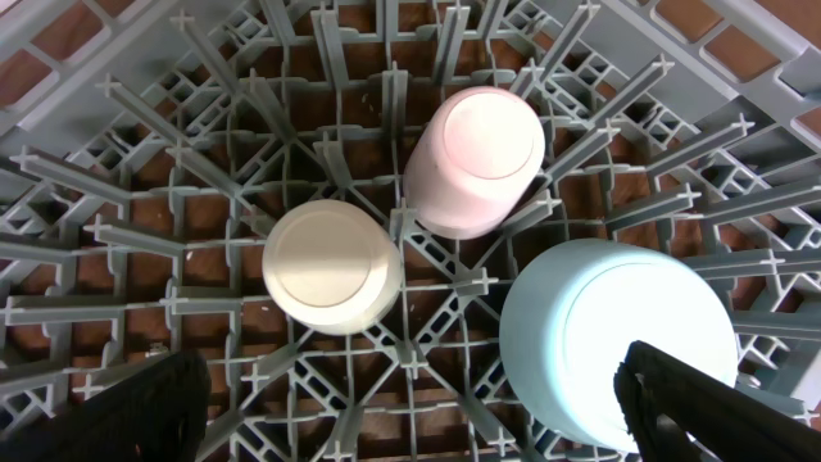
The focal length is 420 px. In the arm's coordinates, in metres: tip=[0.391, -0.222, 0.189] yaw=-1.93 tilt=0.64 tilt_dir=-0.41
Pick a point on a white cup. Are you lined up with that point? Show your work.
White cup: at (331, 265)
Going straight down, the gripper lands at: (397, 341)
Gap right in the image: about -0.031 m
Gap up in the image: about 0.037 m
Image right, in the arm's axes = (cos(yaw), sin(yaw)) = (cos(-1.93), sin(-1.93)) = (-0.352, -0.936)
Image up, in the arm's axes = (-sin(yaw), cos(yaw)) = (0.936, -0.352)
Move = gap right * image right + gap up * image up = -0.031 * (-0.352, -0.936) + 0.037 * (0.936, -0.352) = (0.046, 0.016) m
Target = tip + move = (0.391, -0.222) + (0.046, 0.016) = (0.437, -0.206) m
Distance to move = sqrt(0.046^2 + 0.016^2) = 0.049 m
Lined up (within 0.02 m)? 0.049 >= 0.02, so no
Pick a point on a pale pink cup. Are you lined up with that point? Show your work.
Pale pink cup: at (475, 162)
Going straight down, the gripper lands at: (397, 341)
Gap right in the image: about 0.035 m
Gap up in the image: about 0.088 m
Image right, in the arm's axes = (cos(yaw), sin(yaw)) = (cos(-1.93), sin(-1.93)) = (-0.352, -0.936)
Image up, in the arm's axes = (-sin(yaw), cos(yaw)) = (0.936, -0.352)
Move = gap right * image right + gap up * image up = 0.035 * (-0.352, -0.936) + 0.088 * (0.936, -0.352) = (0.070, -0.064) m
Target = tip + move = (0.391, -0.222) + (0.070, -0.064) = (0.461, -0.286) m
Distance to move = sqrt(0.070^2 + (-0.064)^2) = 0.095 m
Lined up (within 0.02 m)? 0.095 >= 0.02, so no
